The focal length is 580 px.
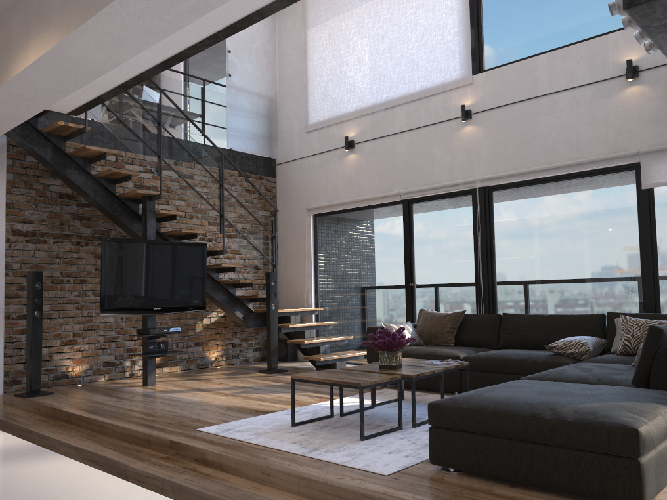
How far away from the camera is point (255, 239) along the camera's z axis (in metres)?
7.03

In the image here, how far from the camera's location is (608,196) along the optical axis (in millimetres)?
5536

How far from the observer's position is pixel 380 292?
7324 mm

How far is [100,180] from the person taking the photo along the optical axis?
610 cm

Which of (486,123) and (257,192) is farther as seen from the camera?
(257,192)

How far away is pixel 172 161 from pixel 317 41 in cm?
313

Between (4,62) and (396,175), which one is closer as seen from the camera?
(4,62)

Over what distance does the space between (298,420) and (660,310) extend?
3403 millimetres

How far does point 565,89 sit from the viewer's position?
577cm

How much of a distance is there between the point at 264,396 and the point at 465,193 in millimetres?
3167

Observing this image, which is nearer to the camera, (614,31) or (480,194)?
(614,31)

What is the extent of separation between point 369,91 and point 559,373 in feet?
15.9

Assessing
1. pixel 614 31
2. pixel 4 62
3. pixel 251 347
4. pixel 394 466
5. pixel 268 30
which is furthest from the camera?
pixel 268 30

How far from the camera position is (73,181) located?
589cm

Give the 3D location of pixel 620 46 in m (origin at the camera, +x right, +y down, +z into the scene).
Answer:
(2.67, -1.90, 5.45)

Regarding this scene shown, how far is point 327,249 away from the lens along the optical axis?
26.2 ft

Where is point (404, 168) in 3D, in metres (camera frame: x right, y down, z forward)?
(0.86, -0.98, 7.07)

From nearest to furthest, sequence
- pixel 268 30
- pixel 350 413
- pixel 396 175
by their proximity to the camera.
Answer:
pixel 350 413 < pixel 396 175 < pixel 268 30

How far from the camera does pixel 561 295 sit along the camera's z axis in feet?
19.0

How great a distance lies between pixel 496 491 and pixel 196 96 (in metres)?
6.62

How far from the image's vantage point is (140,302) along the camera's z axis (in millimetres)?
5896

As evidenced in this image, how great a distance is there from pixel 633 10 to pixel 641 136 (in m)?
2.27

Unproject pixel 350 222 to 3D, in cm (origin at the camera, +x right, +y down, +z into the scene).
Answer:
(22, -36, 772)
